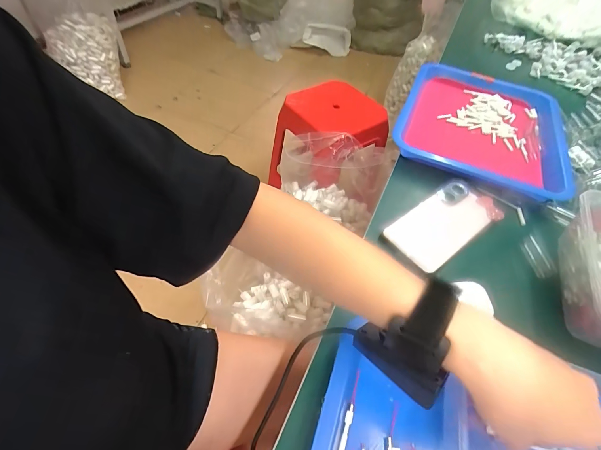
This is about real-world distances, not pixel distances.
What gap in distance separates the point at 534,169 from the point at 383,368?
0.436 m

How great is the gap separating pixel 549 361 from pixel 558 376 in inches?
0.42

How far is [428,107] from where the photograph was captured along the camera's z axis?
593 mm

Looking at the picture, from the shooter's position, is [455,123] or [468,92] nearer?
[455,123]

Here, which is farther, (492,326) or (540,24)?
(540,24)

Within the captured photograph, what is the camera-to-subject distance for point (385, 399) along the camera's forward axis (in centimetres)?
26.8

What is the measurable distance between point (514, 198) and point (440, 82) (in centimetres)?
33.7

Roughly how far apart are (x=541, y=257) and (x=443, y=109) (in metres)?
0.347

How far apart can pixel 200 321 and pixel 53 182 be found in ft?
1.349

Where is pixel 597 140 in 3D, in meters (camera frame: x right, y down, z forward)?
(0.515, -0.146, 0.527)

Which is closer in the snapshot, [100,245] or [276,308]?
[100,245]

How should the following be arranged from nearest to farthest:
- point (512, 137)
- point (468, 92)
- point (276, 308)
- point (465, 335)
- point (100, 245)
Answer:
point (465, 335) → point (100, 245) → point (512, 137) → point (468, 92) → point (276, 308)

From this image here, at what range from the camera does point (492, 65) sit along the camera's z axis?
0.848 m

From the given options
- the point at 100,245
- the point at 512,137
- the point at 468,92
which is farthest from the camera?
the point at 468,92

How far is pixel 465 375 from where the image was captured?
0.607 feet

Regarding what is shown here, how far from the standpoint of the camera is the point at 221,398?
0.468 meters

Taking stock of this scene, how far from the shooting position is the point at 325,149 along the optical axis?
971 mm

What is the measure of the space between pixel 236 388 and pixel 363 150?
82.7cm

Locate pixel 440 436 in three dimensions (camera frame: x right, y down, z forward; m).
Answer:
(0.117, 0.176, 0.252)

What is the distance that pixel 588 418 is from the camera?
0.596 ft

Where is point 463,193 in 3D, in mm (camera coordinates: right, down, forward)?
(235, -45, 440)

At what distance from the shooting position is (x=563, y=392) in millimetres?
183

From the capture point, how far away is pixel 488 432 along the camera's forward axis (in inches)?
9.99
